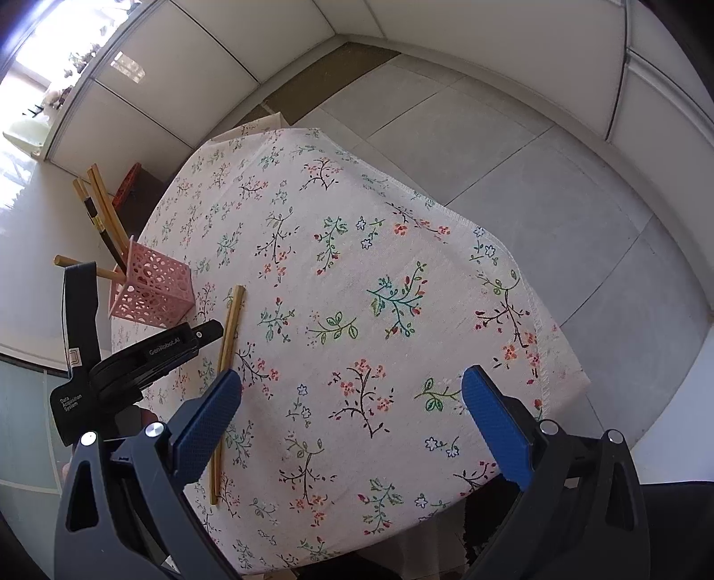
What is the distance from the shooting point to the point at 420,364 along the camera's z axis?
17.5 centimetres

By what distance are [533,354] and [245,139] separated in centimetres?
45.8

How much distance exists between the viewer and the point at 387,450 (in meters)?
0.168

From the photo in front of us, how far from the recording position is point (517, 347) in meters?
0.150

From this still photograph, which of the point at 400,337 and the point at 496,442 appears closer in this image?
the point at 496,442

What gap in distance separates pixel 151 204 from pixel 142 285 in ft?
2.724

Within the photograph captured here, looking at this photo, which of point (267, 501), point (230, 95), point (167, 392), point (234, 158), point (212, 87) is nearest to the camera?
point (267, 501)

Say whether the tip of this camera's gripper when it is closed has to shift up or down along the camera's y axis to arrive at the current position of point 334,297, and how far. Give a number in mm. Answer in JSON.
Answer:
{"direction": "up", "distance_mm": 34}

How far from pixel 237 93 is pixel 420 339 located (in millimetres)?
1219

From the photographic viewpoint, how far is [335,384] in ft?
0.651

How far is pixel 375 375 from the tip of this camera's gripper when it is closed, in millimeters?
63

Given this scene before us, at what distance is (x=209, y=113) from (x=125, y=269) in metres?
0.994

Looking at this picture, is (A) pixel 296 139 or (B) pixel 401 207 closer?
(B) pixel 401 207

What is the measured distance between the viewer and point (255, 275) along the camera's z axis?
266 mm

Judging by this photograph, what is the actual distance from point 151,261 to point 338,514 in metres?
0.335

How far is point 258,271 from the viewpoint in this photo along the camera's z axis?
26.5 cm

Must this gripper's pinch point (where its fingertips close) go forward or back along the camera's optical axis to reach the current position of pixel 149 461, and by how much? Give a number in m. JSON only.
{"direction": "back", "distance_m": 0.081}

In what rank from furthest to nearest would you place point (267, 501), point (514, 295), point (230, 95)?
point (230, 95), point (267, 501), point (514, 295)

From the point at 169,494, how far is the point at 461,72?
3.020ft

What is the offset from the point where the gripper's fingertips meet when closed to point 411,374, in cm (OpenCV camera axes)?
(3.9, 1.6, 4.7)

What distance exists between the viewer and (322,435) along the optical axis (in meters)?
0.191

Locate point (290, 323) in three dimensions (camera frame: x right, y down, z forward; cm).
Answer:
(-5.3, 2.4, 23.1)

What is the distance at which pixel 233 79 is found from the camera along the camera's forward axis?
0.778 meters

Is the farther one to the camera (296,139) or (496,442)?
(296,139)

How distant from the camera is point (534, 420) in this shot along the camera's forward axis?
0.068 meters

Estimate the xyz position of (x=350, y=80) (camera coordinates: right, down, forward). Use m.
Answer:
(-0.007, -0.738, 0.732)

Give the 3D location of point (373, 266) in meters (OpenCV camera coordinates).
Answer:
(0.016, -0.022, 0.209)
